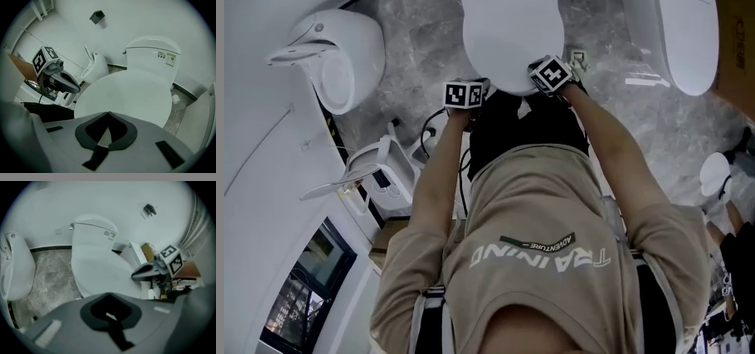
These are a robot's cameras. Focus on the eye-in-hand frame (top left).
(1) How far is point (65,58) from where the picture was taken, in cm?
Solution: About 106.7 centimeters.
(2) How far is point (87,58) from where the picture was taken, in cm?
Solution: About 141.3 centimeters.
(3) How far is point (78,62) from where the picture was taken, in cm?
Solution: About 131.9 centimeters.
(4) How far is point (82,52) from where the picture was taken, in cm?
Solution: About 125.0 centimeters.
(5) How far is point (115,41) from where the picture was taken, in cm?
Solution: About 61.8 centimeters.
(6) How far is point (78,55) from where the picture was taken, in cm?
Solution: About 122.2 centimeters.
